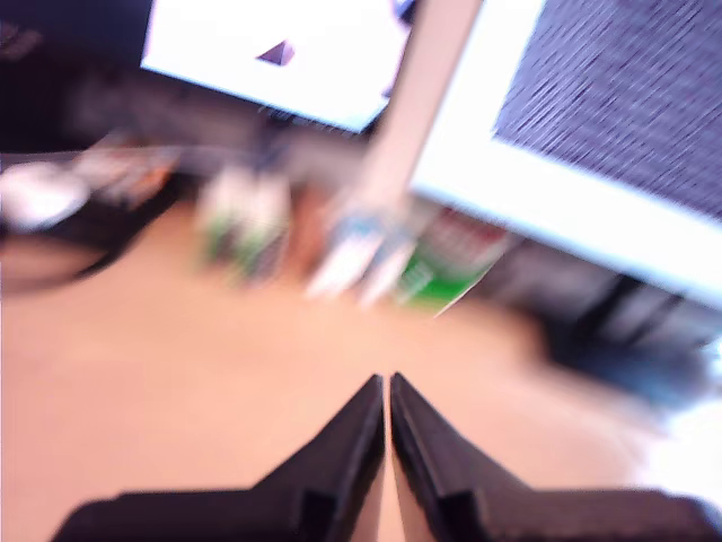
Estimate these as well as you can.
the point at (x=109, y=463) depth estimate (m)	0.26
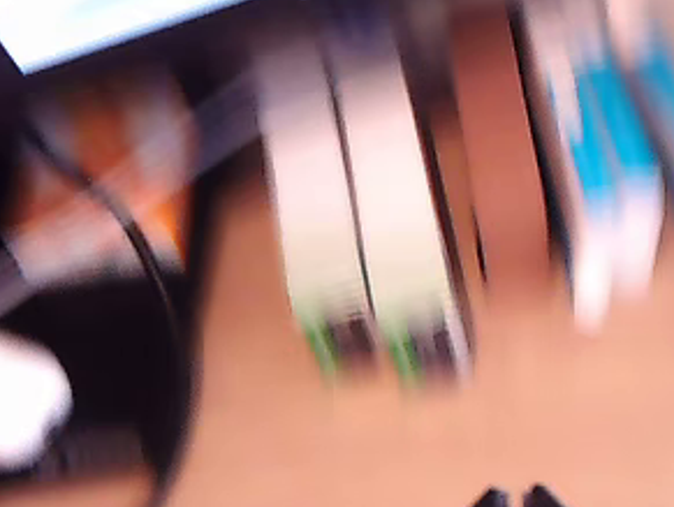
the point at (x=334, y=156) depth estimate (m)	0.48
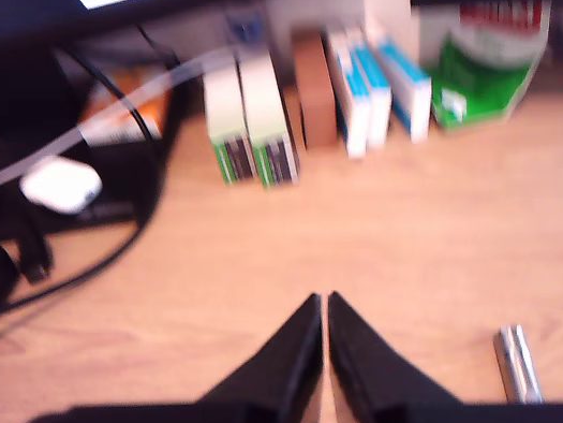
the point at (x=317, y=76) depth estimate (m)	0.45
